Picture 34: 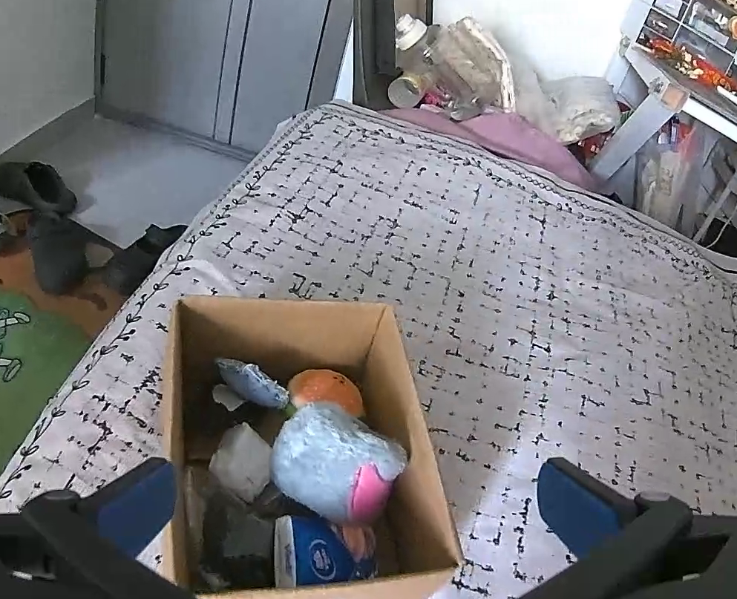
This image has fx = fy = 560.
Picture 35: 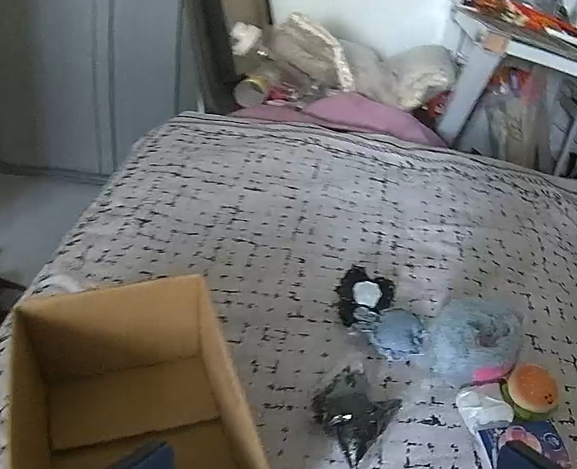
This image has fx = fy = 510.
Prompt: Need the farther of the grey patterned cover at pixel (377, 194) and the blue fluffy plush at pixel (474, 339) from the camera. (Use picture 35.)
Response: the grey patterned cover

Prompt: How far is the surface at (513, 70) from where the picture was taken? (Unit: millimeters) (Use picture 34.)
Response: approximately 1030 millimetres

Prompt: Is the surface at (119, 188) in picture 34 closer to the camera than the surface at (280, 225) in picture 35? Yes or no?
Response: no

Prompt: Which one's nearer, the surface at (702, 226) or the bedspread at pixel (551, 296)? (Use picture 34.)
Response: the bedspread at pixel (551, 296)

